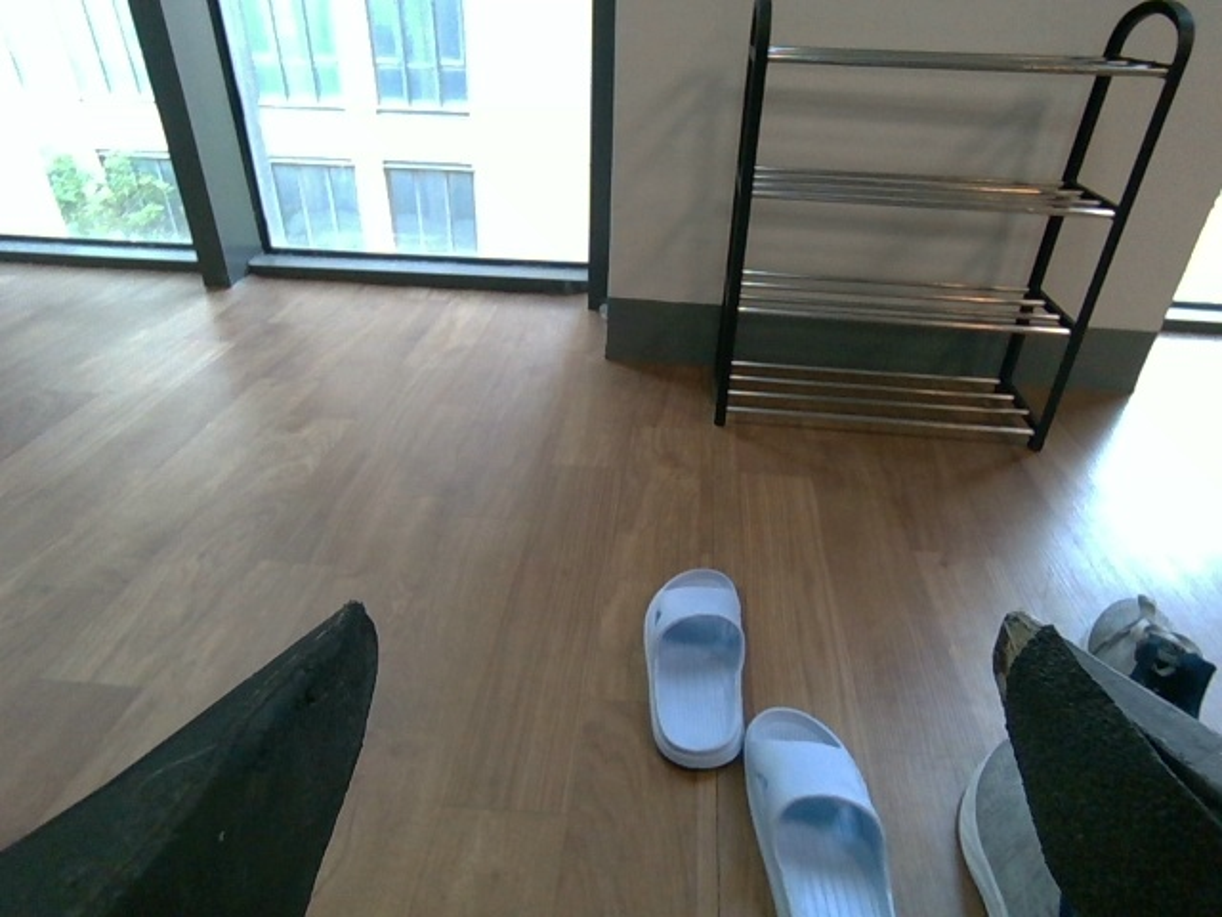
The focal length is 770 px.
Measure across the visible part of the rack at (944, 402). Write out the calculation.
True span ≈ 53.3 cm
Edges: (736, 196), (1124, 227)
Span in the image = √((1124 − 736)² + (227 − 196)²) = 389 px
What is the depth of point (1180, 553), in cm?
90.2
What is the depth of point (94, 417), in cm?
119.2
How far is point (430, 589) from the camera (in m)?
0.84
